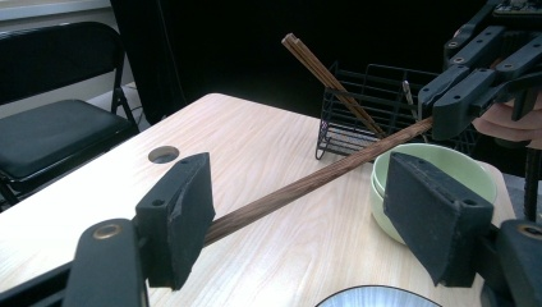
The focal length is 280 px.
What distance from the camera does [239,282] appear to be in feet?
0.94

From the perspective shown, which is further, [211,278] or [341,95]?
[341,95]

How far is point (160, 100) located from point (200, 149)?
3.999ft

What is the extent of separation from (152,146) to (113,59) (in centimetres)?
60.8

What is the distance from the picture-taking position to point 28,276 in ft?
0.92

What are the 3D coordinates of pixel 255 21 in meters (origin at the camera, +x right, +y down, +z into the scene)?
(-0.069, -0.547, 1.145)

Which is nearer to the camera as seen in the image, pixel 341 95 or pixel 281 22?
pixel 341 95

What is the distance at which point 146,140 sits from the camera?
19.34 inches

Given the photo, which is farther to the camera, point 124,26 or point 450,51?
point 124,26

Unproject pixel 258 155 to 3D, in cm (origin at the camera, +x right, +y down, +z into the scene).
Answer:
(-2.2, 0.4, 47.0)

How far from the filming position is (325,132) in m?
0.49

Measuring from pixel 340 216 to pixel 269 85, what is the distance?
999mm

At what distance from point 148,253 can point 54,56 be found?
894mm

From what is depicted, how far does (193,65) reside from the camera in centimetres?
146.1

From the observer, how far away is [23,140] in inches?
33.66

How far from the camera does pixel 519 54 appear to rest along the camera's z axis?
15.1 cm

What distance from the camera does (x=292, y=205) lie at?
381 mm
